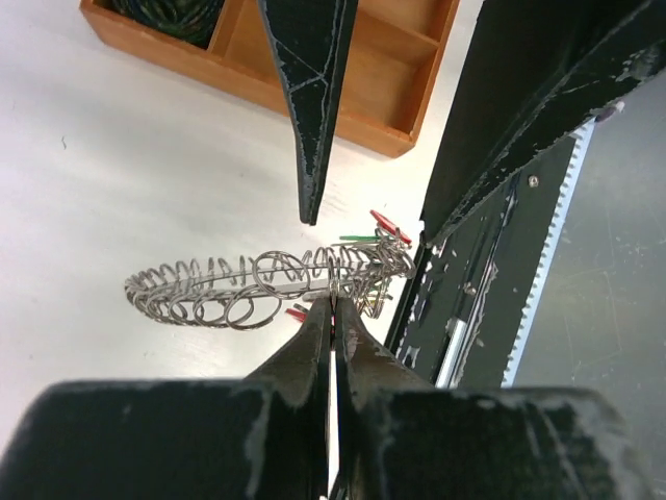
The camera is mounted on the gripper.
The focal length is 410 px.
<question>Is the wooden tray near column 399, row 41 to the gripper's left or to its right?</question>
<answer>right</answer>
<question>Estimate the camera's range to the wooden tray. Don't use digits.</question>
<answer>thirty-four centimetres</answer>
